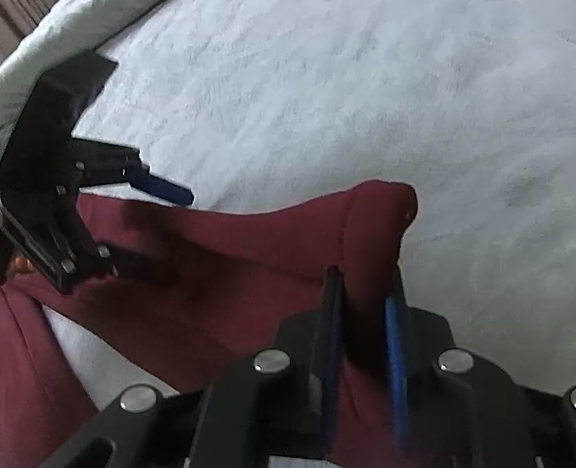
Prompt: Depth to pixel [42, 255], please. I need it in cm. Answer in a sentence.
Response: I'd say 24.4cm.

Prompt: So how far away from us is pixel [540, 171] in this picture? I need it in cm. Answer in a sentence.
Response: That's 22.7cm.

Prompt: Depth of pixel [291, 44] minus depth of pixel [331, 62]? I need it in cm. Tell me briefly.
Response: Around 6.3cm deeper.

